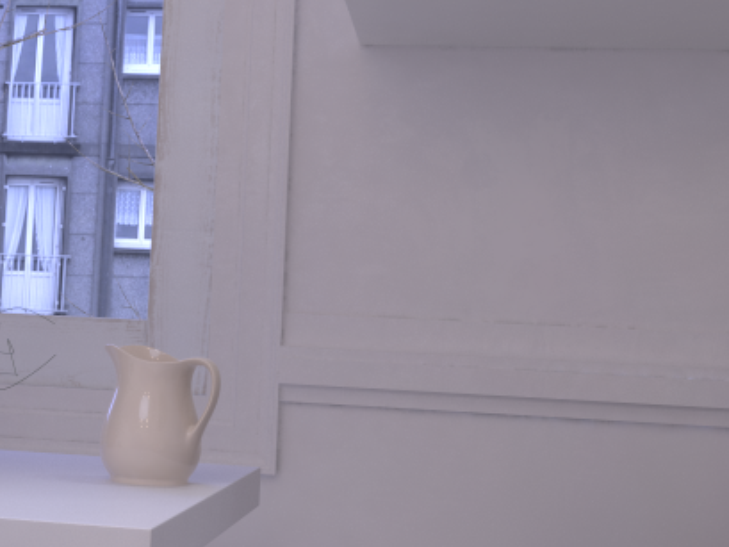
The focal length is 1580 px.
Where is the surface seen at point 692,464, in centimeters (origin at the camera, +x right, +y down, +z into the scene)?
(46, 27, 234)

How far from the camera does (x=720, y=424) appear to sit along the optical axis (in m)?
2.33

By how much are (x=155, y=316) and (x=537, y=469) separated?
0.61 metres

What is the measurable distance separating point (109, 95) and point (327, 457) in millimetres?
3684

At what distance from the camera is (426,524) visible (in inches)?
92.8

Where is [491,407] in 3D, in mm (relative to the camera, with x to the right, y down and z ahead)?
(179, 191, 2346)

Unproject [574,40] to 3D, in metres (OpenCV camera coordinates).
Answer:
(0.30, -0.34, 2.31)

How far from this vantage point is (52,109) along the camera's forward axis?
583 centimetres

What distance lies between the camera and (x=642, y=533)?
7.67 feet

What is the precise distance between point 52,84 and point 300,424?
3.74 m

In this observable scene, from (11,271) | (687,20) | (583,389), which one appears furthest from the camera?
(11,271)

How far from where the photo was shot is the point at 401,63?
7.84 feet

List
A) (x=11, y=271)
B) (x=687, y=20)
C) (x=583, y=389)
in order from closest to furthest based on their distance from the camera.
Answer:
1. (x=687, y=20)
2. (x=583, y=389)
3. (x=11, y=271)

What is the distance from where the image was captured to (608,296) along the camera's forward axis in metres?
2.36

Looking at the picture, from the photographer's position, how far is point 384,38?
234 centimetres

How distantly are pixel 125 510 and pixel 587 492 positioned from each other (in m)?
1.02

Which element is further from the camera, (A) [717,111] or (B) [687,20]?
(A) [717,111]

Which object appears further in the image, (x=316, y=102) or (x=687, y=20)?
(x=316, y=102)

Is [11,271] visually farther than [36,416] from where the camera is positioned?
Yes

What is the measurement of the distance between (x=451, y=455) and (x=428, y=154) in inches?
17.4

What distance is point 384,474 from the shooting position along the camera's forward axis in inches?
93.0

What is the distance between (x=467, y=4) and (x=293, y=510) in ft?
2.60

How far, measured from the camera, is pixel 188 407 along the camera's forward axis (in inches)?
69.7
